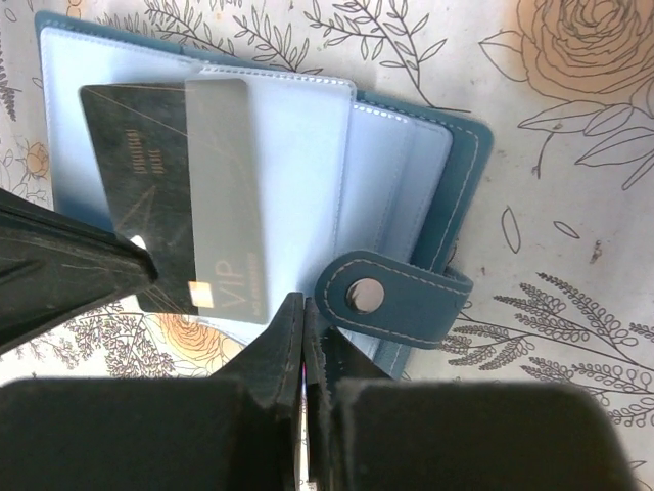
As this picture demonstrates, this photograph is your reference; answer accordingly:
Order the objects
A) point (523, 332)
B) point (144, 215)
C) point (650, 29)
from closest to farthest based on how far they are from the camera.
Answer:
1. point (650, 29)
2. point (523, 332)
3. point (144, 215)

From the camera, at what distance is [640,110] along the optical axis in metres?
0.11

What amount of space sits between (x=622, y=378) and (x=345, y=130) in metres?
0.10

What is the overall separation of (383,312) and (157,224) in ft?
0.28

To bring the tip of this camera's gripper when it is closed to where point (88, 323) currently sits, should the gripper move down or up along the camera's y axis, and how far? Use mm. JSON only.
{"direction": "down", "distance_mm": 20}

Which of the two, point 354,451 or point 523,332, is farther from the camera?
point 523,332

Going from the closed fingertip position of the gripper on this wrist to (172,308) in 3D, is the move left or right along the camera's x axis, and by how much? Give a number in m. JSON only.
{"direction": "left", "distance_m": 0.052}

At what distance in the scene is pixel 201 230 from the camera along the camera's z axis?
15.0 centimetres

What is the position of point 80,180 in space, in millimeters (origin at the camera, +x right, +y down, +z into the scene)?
(-92, -24, 160)

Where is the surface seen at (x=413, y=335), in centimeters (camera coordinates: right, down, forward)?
(2.3, 2.4, 12.0)

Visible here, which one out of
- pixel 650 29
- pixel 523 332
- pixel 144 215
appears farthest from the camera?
pixel 144 215

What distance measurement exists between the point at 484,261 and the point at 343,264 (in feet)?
0.15

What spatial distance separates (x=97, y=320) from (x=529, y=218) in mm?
199

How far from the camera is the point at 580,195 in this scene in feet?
0.39

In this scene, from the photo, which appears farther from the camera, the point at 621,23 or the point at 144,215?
the point at 144,215

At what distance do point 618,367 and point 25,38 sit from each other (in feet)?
0.89

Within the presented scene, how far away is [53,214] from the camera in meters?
0.15

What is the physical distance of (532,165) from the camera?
0.12 meters

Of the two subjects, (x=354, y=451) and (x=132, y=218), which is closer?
(x=354, y=451)

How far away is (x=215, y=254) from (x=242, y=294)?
0.02 metres

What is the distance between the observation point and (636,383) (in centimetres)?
12.0

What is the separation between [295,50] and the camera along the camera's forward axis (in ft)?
0.48

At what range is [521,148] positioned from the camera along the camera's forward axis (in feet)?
0.40

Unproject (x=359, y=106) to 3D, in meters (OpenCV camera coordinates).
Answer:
(0.009, -0.039, 0.126)

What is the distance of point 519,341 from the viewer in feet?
0.43

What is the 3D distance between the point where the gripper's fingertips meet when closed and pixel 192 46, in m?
0.10

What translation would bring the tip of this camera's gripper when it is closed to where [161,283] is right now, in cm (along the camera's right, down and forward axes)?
(-5.4, -0.6, 1.3)
